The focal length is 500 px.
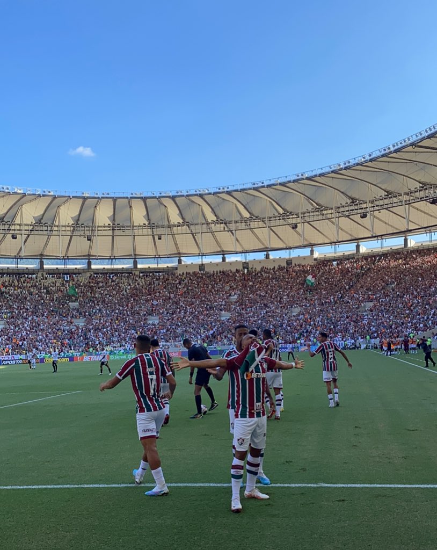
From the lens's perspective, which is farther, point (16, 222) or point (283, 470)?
point (16, 222)

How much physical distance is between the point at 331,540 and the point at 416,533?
2.70 ft

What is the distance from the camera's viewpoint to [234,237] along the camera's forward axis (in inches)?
2473

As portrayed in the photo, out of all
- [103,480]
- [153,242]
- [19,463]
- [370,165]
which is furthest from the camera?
[153,242]

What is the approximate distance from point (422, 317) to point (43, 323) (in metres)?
39.9

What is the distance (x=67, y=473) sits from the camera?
7.45m

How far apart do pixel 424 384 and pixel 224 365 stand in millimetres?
13462

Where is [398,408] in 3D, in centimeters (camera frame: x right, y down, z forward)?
(448, 332, 1245)

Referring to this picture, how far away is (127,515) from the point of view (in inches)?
216

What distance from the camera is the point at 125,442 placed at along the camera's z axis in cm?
969

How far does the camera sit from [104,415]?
524 inches

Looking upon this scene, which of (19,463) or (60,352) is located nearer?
(19,463)

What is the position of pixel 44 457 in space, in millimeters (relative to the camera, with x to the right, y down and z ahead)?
(-3001, 3159, 8656)

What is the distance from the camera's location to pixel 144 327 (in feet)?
183

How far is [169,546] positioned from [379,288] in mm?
54127

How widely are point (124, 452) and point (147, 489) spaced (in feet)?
7.84

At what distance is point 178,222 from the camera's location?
2429 inches

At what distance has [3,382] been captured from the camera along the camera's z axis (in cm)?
2573

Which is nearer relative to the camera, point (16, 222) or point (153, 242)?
point (16, 222)

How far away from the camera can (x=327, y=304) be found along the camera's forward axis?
55.8m

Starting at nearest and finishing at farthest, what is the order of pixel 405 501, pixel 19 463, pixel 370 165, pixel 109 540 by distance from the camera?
pixel 109 540 < pixel 405 501 < pixel 19 463 < pixel 370 165

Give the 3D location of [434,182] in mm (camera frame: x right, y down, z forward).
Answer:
(20410, -8747, 47312)

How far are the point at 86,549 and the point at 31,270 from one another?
6709cm
